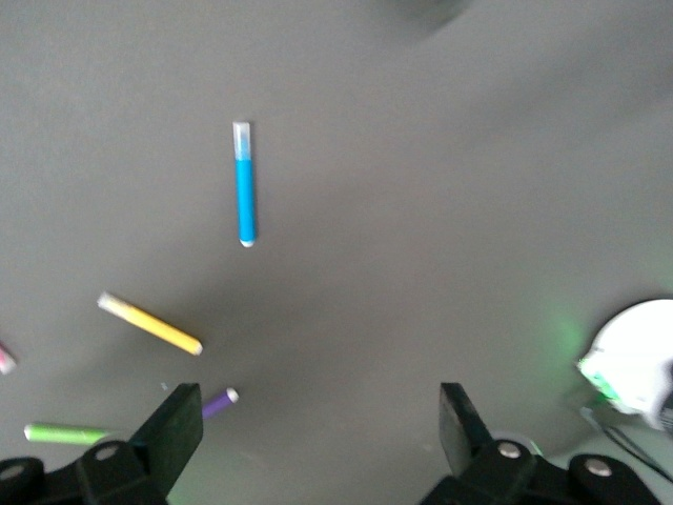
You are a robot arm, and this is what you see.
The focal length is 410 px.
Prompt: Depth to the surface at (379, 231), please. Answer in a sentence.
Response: From the lens, the surface at (379, 231) is about 46.5 cm away.

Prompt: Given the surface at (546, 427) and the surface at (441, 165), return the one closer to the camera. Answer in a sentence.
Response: Between the surface at (546, 427) and the surface at (441, 165), the one more in the foreground is the surface at (441, 165).

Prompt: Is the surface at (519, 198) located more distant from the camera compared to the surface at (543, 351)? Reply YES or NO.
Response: NO.

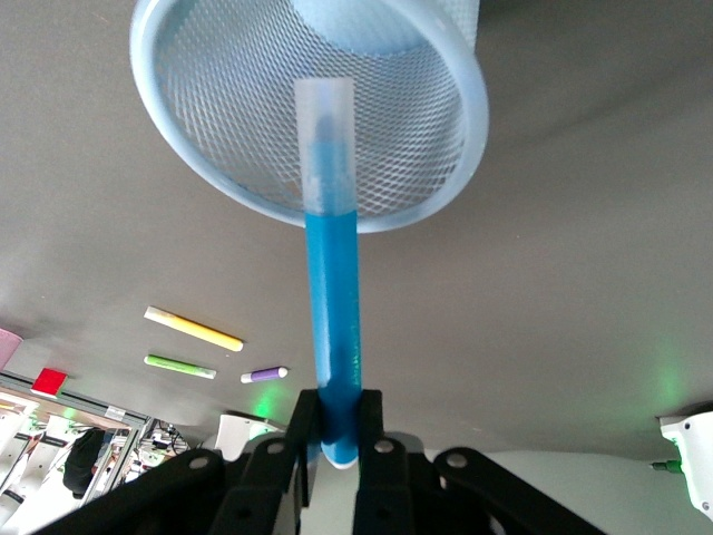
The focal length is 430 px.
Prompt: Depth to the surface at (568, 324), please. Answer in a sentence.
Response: From the lens, the surface at (568, 324) is about 37.0 cm away.

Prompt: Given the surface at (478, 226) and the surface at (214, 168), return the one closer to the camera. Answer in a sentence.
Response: Between the surface at (478, 226) and the surface at (214, 168), the one more in the foreground is the surface at (214, 168).

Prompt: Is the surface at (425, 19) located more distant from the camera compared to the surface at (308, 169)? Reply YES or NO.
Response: NO.

